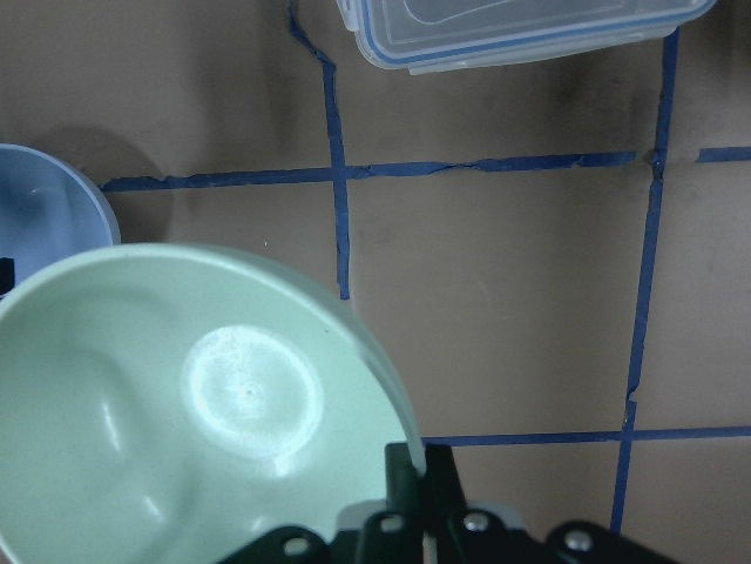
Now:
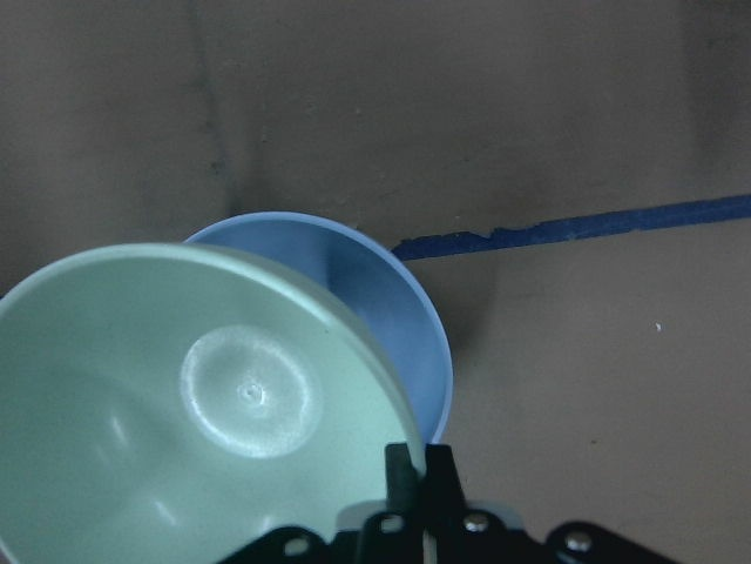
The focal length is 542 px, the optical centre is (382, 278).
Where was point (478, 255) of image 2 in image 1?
[158, 191]
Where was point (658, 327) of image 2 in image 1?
[266, 243]
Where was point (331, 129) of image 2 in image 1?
[63, 105]
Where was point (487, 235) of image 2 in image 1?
[162, 180]
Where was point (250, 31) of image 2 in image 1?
[10, 37]
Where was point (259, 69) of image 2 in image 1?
[17, 62]
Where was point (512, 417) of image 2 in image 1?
hidden
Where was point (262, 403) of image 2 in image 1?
moved
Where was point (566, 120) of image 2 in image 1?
[203, 115]
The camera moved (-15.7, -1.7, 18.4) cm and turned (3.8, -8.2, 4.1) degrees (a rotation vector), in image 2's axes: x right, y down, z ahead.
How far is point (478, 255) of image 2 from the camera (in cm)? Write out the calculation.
Same point in image 1: (158, 191)
Lens distortion: small
Corrected for the turn = (158, 191) rotated by (-3.8, 8.2, -4.1) degrees = (242, 243)
Disparity in x = 242 - 478 = -236 px
Pixels from centre = 242 - 382 = -140 px
Depth = (focal length * move right - pixels from centre * move ahead) / disparity = (542 * (-15.7) - (-140) * 18.4) / (-236) = (-8509.4 - (-2576)) / (-236) = -5933.4 / (-236) = 25.1 cm
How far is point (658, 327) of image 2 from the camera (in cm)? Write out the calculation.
Same point in image 1: (266, 243)
Lens distortion: small
Corrected for the turn = (266, 243) rotated by (-3.8, 8.2, -4.1) degrees = (344, 285)
Disparity in x = 344 - 658 = -314 px
Pixels from centre = 344 - 382 = -38 px
Depth = (focal length * move right - pixels from centre * move ahead) / disparity = (542 * (-15.7) - (-38) * 18.4) / (-314) = (-8509.4 - (-699.2)) / (-314) = -7810.2 / (-314) = 24.9 cm
